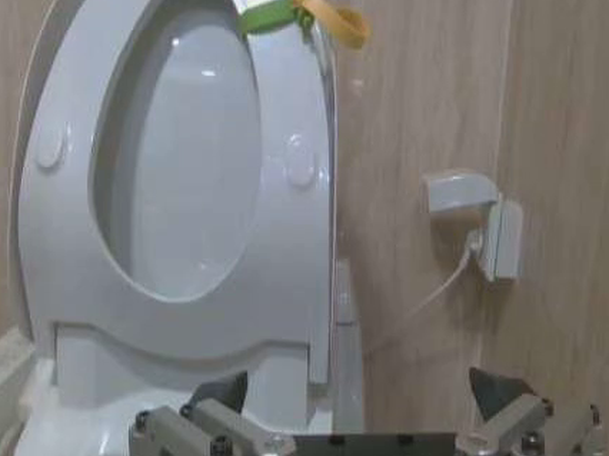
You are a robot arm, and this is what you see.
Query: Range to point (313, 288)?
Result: 51.0 centimeters
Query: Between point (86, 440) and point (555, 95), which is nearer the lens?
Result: point (86, 440)
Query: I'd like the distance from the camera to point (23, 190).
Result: 56.4 centimeters
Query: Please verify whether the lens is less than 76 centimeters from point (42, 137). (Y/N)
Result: Y
